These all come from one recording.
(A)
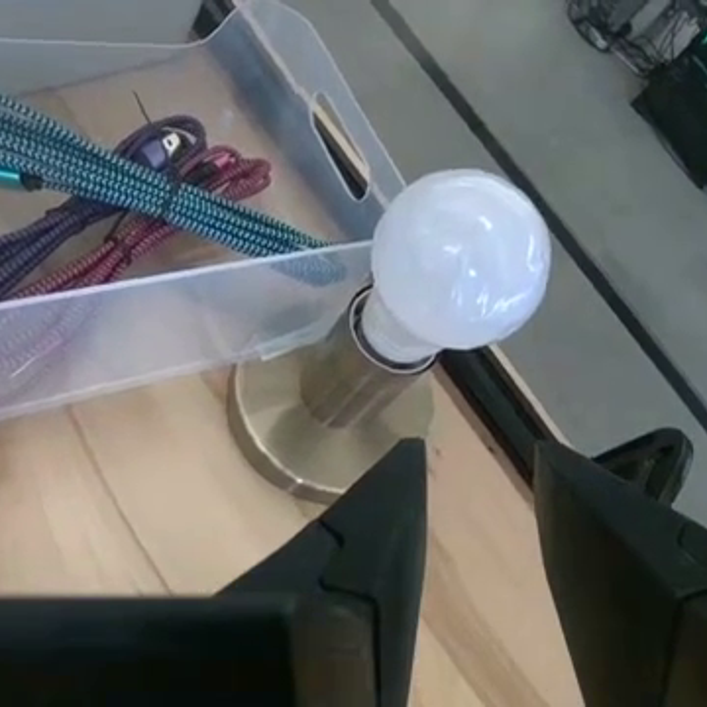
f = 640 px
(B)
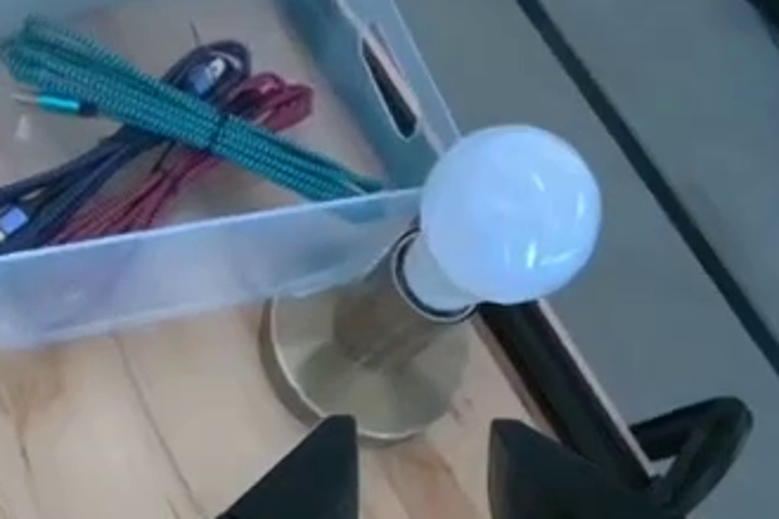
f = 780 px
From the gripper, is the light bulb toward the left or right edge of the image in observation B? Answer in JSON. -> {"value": "right"}
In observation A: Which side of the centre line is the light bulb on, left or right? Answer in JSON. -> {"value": "right"}
